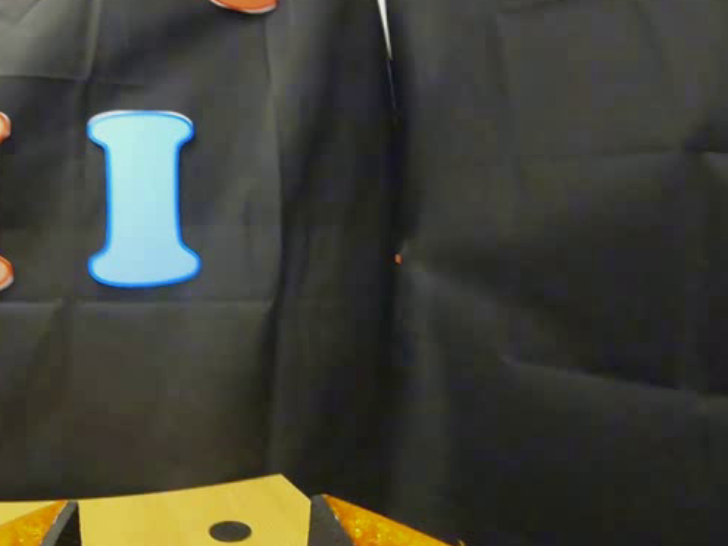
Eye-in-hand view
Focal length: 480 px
Q: Out of the surface at (362, 492) and the surface at (213, 142), which is closer in?
A: surface at (213, 142)
Q: How far off is the surface at (471, 231) from whoever took this picture? [cm]
A: 87.0
Q: How far away does the surface at (350, 493) sit from the point where this was shot? [cm]
A: 87.8
Q: Give me the range from the camera to the surface at (265, 227). [cm]
A: 75.3
Q: Please estimate how far the surface at (471, 231) lies from the surface at (390, 323). [cm]
A: 25.4
Q: camera to the surface at (291, 203) distance pls
[cm]
A: 78.9
Q: What's the range from the camera to the surface at (390, 323)? [cm]
A: 95.1
